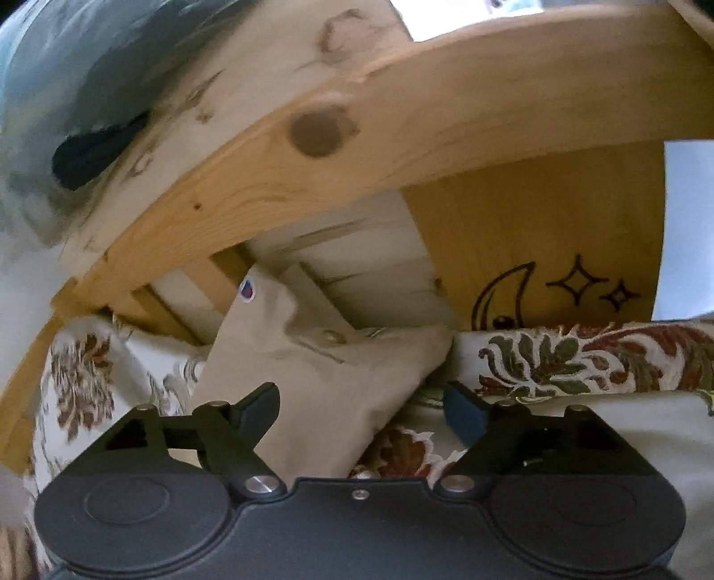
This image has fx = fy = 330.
The spot at pixel column 85, row 219: more than 9 inches from the lens or not? Return a boolean. true
The spot at pixel column 141, row 128: more than 5.7 inches from the lens or not? Return a boolean. true
The spot at pixel column 217, row 464: more than 1 inch from the lens or not? Return a boolean. true
The spot at pixel column 171, row 136: more than 20 inches from the lens or not? Return a boolean. false
The spot at pixel column 162, row 388: more than 20 inches from the lens or not? Return a boolean. false
